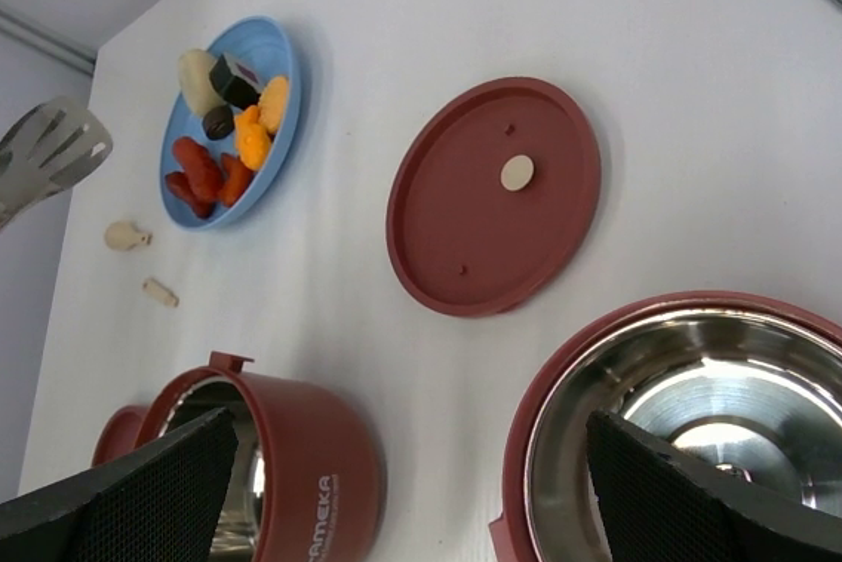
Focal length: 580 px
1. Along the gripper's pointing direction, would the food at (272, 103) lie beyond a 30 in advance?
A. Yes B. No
B
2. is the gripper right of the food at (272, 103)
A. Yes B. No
A
